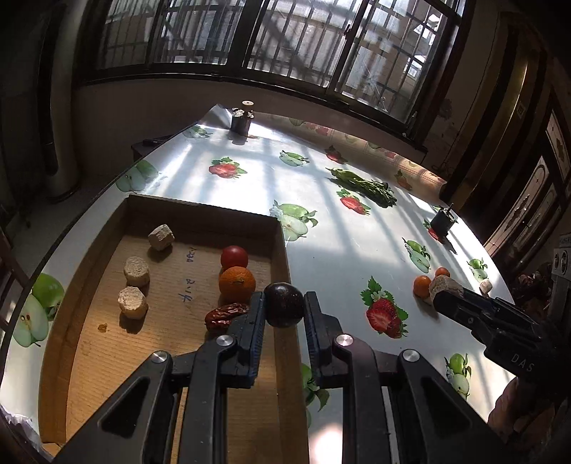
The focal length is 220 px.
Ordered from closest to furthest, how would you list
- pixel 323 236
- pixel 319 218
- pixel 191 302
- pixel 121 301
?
pixel 121 301
pixel 191 302
pixel 323 236
pixel 319 218

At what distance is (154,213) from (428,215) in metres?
0.679

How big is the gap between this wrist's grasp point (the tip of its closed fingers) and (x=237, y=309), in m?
0.067

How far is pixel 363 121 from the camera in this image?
3.722 feet

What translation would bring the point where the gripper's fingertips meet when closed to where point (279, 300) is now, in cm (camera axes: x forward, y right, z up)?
(-1.8, -0.2, 0.3)

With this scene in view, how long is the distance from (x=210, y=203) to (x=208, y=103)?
3.691 feet

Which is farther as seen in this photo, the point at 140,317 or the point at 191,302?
the point at 191,302

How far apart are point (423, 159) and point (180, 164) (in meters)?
1.544

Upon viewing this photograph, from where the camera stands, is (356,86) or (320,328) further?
(356,86)

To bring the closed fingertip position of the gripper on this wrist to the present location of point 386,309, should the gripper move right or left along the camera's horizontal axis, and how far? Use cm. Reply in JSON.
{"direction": "right", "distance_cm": 13.6}

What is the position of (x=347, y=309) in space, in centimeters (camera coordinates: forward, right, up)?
(24.5, 7.5, -8.2)

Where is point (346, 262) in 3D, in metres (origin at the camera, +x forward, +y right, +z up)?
(0.303, 0.088, -0.032)

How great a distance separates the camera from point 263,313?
0.104 metres

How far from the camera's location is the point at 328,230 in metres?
0.346

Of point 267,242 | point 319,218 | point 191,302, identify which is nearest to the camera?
point 191,302

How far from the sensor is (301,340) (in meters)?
0.202

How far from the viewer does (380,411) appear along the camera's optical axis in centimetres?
4.0

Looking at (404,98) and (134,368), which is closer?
(134,368)

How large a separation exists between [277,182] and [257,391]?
1.149 feet

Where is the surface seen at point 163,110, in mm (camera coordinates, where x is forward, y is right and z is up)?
(1065, -770, 827)

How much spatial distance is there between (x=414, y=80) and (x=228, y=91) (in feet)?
4.129

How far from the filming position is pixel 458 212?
1.137 meters

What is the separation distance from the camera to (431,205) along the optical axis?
639mm

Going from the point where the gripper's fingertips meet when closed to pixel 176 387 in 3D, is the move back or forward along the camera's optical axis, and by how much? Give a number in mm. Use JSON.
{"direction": "back", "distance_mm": 72}

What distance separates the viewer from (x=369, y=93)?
111.4 cm

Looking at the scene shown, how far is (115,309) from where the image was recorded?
0.158 m

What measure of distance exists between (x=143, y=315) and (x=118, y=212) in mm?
131
